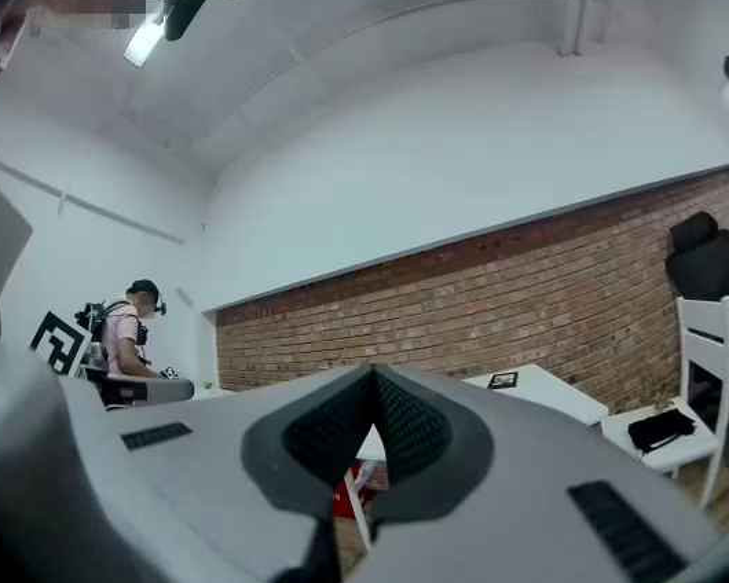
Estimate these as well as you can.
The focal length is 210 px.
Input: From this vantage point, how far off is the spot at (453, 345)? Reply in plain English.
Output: Maybe 961mm.
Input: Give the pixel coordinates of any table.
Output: (549, 392)
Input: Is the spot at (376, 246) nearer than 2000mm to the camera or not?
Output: yes
